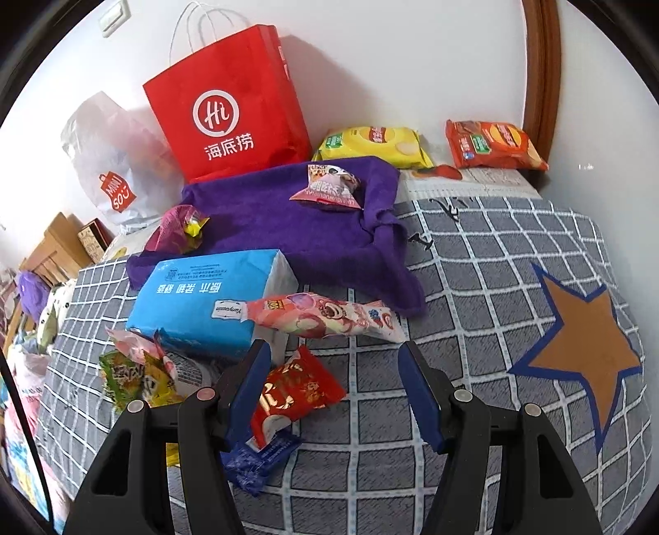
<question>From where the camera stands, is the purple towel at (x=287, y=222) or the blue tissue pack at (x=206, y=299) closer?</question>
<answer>the blue tissue pack</answer>
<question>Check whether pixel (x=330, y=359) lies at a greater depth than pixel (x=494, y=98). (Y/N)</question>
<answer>N</answer>
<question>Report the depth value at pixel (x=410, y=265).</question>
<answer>24 cm</answer>
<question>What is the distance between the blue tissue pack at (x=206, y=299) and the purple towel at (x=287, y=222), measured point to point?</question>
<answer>17 cm</answer>
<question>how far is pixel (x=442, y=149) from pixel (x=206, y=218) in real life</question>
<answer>42 cm</answer>
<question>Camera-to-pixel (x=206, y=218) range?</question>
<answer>29 cm</answer>
